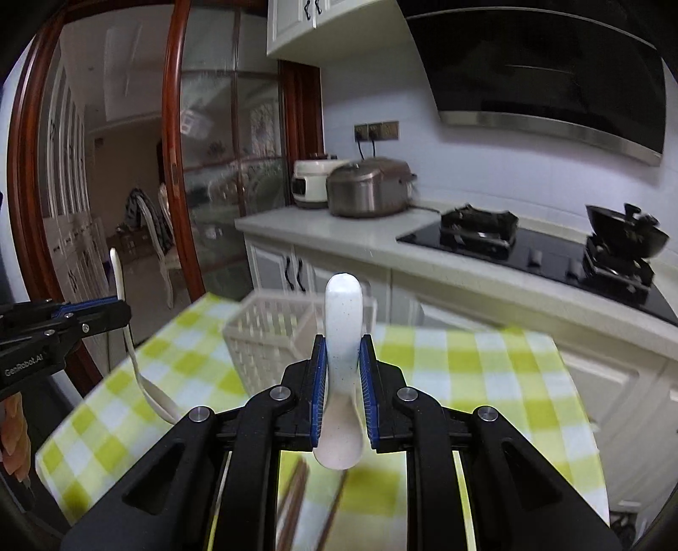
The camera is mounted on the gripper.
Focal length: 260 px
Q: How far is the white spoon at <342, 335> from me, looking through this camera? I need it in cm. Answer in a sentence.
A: The distance from the camera to the white spoon at <342, 335> is 11.9 centimetres.
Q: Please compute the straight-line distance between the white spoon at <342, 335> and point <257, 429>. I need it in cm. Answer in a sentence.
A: Measured in 3D, the distance from the white spoon at <342, 335> to point <257, 429> is 6.5 centimetres.
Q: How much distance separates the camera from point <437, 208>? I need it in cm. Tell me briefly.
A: Point <437, 208> sits 102.0 centimetres from the camera.
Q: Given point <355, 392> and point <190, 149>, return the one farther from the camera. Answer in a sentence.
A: When point <355, 392> and point <190, 149> are compared by camera distance, the farther is point <190, 149>.
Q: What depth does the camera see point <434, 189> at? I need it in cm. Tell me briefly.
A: The image puts point <434, 189> at a depth of 103.2 centimetres.
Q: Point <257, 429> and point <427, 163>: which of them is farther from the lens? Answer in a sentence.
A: Comparing how far point <257, 429> and point <427, 163> are from the camera, the farther is point <427, 163>.
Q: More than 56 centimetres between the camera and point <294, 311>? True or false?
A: False.
